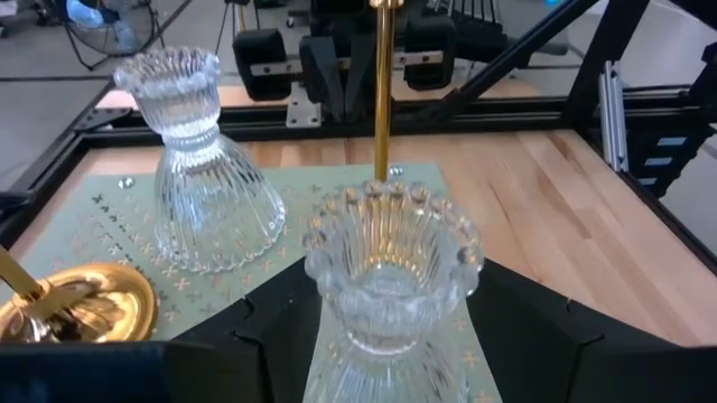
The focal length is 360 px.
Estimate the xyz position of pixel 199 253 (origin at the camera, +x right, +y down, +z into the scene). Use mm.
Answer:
(-79, 24, 177)

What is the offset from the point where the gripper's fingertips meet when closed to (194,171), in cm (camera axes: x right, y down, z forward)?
(-8.7, -3.4, 5.6)

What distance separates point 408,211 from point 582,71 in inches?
19.85

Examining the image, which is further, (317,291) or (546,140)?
(546,140)

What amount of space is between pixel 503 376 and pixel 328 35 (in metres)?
0.267

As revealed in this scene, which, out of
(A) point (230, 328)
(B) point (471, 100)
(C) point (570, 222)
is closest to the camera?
(A) point (230, 328)

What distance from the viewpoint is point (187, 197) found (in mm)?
171

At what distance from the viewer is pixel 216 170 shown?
6.67 inches

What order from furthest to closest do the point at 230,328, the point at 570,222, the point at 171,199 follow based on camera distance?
the point at 570,222
the point at 171,199
the point at 230,328

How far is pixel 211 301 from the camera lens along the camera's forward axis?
0.548 ft

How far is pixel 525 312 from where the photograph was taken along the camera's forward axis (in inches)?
2.87

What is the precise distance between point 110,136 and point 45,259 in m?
0.372

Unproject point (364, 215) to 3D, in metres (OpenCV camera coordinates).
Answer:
(0.001, 0.003, 0.100)

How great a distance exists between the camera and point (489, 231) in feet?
1.256

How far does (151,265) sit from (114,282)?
0.021m

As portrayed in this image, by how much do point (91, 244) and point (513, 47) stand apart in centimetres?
50.6

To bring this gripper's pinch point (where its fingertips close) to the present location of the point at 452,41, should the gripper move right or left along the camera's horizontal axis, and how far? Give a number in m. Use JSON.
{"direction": "right", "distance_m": 0.067}

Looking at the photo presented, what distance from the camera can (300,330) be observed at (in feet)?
0.268

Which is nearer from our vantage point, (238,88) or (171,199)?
(171,199)

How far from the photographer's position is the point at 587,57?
0.464 m

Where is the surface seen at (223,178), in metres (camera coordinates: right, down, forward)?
(-0.066, -0.013, 0.172)

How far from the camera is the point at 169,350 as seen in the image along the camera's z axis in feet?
0.118

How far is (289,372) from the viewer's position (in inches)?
2.94

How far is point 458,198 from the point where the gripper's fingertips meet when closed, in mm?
327

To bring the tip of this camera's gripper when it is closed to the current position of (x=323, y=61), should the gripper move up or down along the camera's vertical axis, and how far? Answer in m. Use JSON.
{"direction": "up", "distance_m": 0.124}

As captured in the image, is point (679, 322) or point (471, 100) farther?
point (471, 100)

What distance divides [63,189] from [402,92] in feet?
1.525
